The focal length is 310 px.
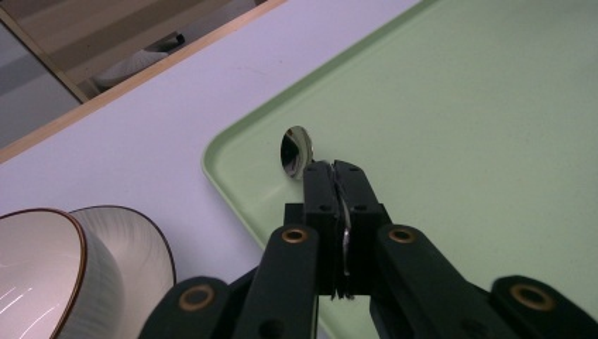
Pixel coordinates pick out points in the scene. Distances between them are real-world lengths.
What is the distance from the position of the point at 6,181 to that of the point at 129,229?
226 millimetres

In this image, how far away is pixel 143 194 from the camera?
0.835 ft

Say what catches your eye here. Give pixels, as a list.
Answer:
- spoon (296,150)

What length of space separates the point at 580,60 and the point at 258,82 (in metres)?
0.27

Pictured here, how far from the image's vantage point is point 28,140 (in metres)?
0.41

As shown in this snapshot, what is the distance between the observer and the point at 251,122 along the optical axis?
270mm

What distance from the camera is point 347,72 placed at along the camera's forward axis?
0.951ft

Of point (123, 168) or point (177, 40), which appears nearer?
point (123, 168)

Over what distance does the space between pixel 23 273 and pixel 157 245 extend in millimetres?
70

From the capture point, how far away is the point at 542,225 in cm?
16.0

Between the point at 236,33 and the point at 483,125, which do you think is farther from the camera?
the point at 236,33

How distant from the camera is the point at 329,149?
0.763 feet

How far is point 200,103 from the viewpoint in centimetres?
32.2

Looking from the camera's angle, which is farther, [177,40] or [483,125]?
[177,40]

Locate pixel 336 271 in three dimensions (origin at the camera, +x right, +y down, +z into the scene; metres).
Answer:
(0.010, 0.028, 0.083)

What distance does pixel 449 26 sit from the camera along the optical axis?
0.30 meters

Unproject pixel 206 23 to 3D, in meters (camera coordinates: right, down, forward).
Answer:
(-0.621, -0.979, 2.038)

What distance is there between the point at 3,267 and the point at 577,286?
0.29m
